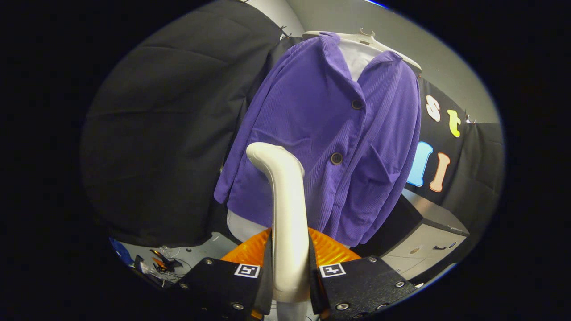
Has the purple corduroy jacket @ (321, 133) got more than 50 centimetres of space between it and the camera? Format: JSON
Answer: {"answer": false}
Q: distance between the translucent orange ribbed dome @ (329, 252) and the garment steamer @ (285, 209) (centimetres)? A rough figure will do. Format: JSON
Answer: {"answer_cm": 5}
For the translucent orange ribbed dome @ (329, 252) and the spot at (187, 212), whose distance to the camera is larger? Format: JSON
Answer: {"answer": "spot at (187, 212)"}
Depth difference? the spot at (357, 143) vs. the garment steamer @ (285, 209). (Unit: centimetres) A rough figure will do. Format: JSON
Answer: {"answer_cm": 11}
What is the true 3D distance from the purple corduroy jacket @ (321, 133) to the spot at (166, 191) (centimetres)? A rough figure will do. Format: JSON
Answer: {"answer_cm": 82}
